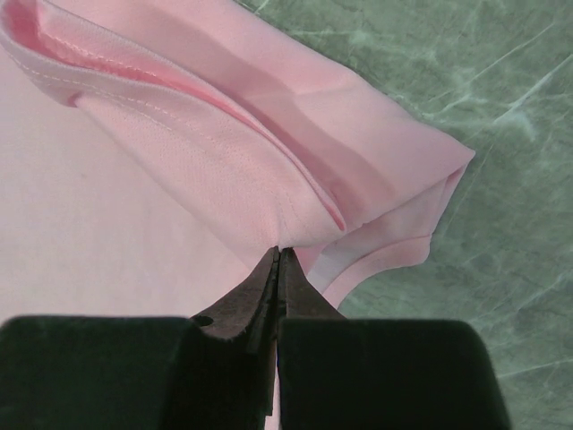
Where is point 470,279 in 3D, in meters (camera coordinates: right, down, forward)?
(0.106, 0.040, 0.209)

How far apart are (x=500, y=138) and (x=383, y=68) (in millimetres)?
71

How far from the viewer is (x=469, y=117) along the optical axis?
0.584 ft

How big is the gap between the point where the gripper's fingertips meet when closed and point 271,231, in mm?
15

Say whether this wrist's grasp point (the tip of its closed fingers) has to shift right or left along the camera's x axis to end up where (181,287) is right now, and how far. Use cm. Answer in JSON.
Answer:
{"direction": "left", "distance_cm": 6.4}

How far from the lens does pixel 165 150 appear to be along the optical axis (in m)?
0.170

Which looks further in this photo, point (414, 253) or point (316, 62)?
point (414, 253)

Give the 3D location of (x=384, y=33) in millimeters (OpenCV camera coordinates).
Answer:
(43, -86, 166)

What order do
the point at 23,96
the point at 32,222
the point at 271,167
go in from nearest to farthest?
the point at 271,167 < the point at 23,96 < the point at 32,222

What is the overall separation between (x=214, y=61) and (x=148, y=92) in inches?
1.38

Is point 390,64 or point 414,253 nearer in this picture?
point 390,64

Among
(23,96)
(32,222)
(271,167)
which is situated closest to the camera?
(271,167)

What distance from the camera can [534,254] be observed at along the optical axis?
20.2 cm

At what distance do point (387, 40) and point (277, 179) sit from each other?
86 millimetres

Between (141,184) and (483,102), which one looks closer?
(483,102)

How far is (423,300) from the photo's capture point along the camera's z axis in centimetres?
21.5

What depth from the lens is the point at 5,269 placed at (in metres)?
0.218

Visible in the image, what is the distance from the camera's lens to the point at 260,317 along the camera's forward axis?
0.079m

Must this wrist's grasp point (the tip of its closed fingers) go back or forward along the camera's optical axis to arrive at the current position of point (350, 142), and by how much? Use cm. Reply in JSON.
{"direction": "forward", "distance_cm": 3.0}

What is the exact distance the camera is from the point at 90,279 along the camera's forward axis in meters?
0.218

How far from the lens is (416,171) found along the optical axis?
18.1cm

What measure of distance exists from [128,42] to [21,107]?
8.0cm

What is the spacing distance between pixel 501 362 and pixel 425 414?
9.86 inches

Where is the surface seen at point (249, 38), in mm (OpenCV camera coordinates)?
(-21, -82, 164)

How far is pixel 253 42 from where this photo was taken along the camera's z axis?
0.540 ft

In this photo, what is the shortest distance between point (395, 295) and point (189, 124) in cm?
15.2

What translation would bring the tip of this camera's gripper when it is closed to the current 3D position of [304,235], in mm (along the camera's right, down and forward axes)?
(10, -9, 9)
